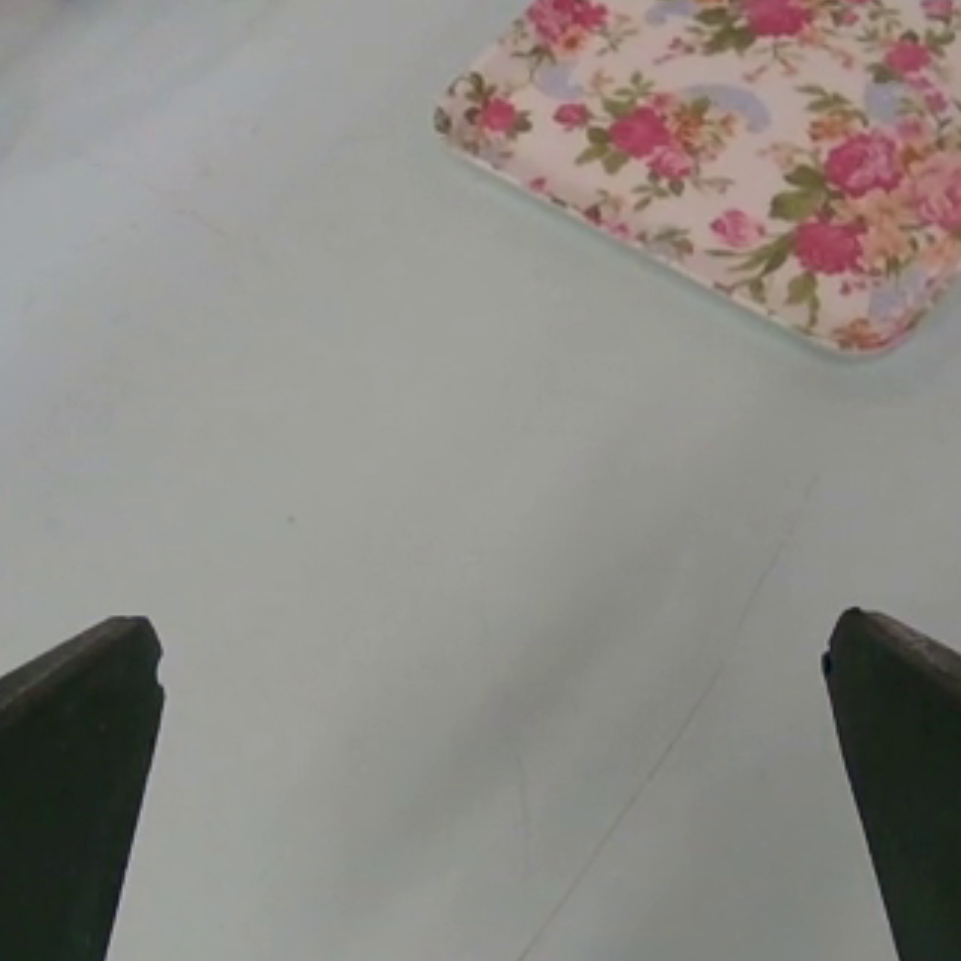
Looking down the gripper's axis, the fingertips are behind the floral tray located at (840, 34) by 14.0 inches.
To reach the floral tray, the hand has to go right.
